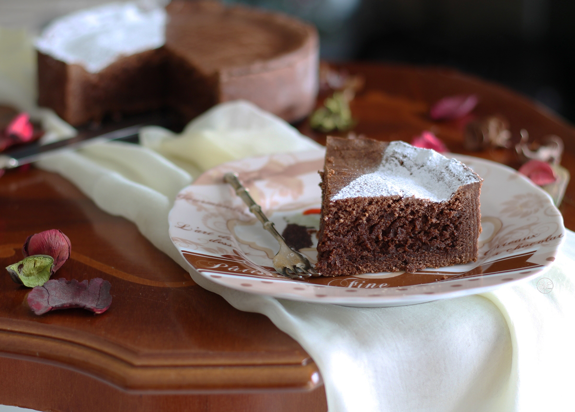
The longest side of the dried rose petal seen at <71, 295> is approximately 1.7 inches.
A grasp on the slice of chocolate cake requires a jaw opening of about 2.7 inches.
